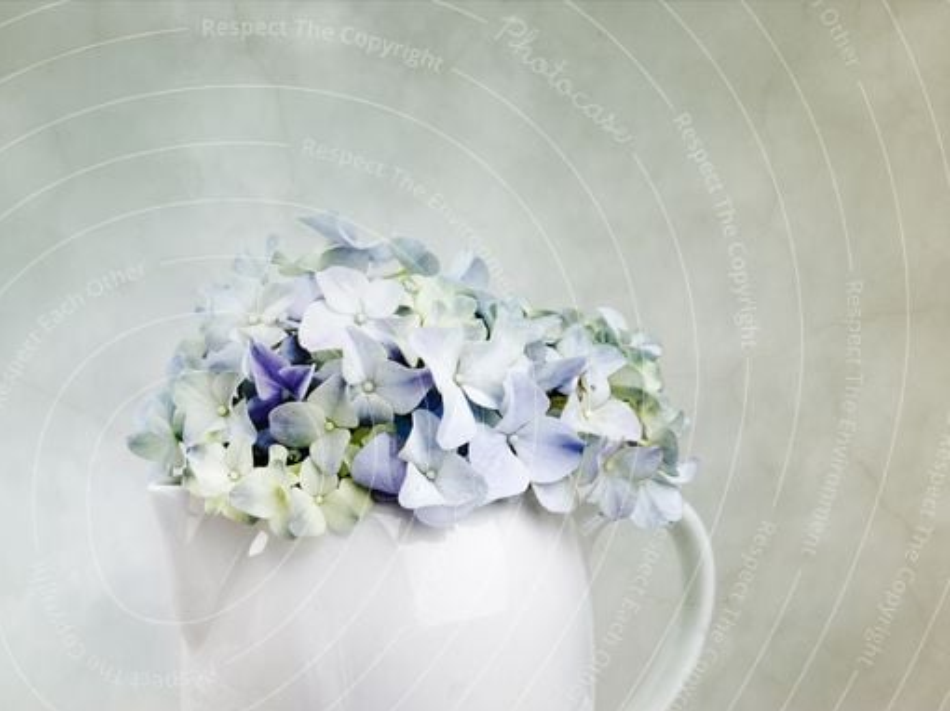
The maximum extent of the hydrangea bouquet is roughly 13.7 cm.
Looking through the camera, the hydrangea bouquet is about 66.2 cm away.
